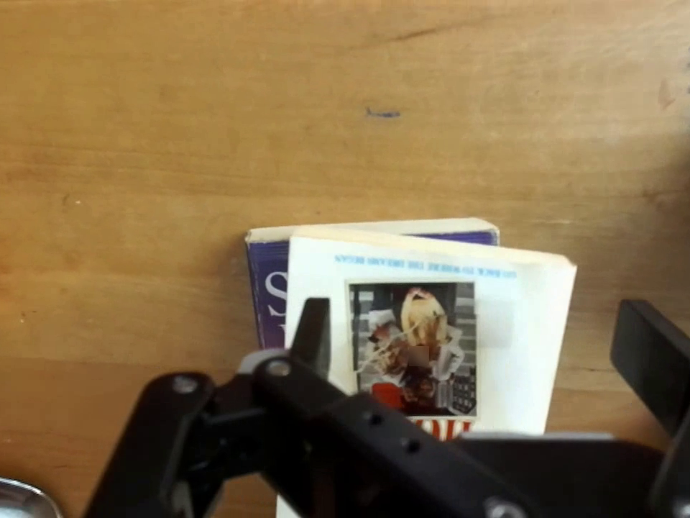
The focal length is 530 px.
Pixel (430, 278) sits 19.5 cm from the camera.
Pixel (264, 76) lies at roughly 23.1 cm from the camera.
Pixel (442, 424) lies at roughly 20.2 cm from the camera.
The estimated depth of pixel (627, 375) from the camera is 14.9 cm.
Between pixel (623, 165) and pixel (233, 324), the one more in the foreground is pixel (623, 165).
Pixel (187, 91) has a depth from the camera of 23.8 cm.
